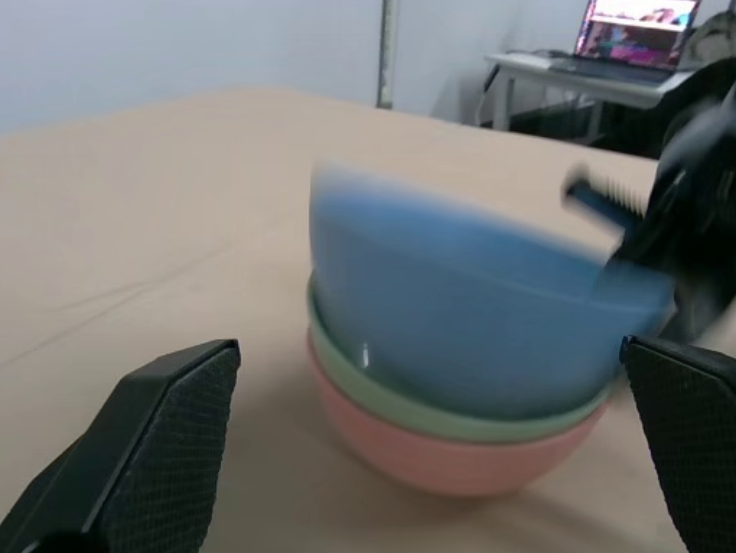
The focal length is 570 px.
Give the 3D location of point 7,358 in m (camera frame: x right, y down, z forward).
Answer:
(-0.194, 0.044, 0.306)

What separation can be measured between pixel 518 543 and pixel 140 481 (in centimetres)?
19.1

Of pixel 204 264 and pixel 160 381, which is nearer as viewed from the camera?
pixel 160 381

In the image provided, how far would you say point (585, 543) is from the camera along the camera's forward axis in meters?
0.21

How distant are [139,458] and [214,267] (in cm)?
35.3

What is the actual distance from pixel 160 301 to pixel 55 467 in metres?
0.32

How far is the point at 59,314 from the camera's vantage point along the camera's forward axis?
34.5 centimetres

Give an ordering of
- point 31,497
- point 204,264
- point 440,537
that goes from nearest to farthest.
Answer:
point 31,497
point 440,537
point 204,264

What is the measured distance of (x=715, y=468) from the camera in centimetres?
7.2

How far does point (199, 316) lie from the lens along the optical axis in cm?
34.8

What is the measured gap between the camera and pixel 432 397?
0.19 metres

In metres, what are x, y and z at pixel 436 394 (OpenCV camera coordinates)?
(0.023, 0.040, 0.188)

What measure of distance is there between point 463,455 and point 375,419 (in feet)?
0.11

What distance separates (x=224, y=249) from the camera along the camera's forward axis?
43.1 centimetres

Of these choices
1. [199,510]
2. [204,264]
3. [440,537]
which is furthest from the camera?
[204,264]

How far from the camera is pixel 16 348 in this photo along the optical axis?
0.31m

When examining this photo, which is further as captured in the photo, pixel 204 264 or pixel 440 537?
pixel 204 264

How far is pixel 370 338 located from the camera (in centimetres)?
19.1

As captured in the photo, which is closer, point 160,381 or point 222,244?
point 160,381

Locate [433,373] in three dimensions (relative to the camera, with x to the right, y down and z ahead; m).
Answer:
(0.021, 0.031, 0.183)

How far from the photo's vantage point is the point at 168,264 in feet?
1.33
